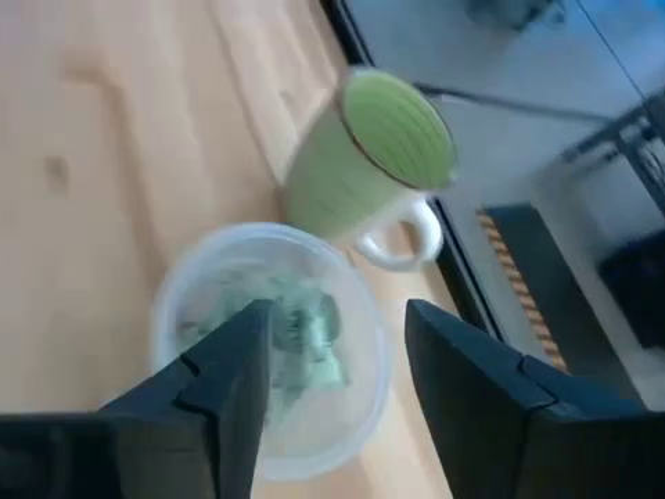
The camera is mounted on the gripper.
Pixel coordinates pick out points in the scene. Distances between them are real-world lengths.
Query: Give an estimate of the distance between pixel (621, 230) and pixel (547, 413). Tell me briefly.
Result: Estimated: 312.0 cm.
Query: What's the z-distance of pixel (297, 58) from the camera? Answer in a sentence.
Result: I'd estimate 41.8 cm.
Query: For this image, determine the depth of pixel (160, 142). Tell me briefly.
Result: 29.6 cm.
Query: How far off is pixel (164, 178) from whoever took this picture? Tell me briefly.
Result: Maybe 28.6 cm.
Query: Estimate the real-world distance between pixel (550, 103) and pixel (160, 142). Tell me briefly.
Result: 328.1 cm or so.
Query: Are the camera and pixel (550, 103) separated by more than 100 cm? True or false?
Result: True.
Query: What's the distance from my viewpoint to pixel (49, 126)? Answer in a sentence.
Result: It's 25.8 cm away.
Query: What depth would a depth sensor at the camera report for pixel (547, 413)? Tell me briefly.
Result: 6.2 cm, roughly.
